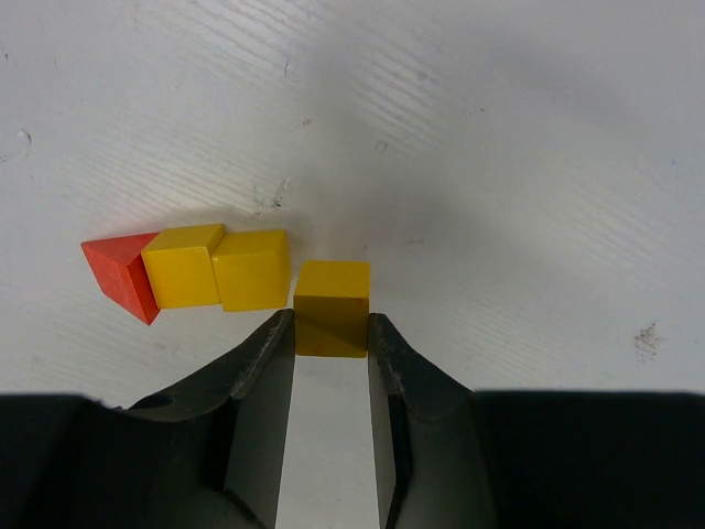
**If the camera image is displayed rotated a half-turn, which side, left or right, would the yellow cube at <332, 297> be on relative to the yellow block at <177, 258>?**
left

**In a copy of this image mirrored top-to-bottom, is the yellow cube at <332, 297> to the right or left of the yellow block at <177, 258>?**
right

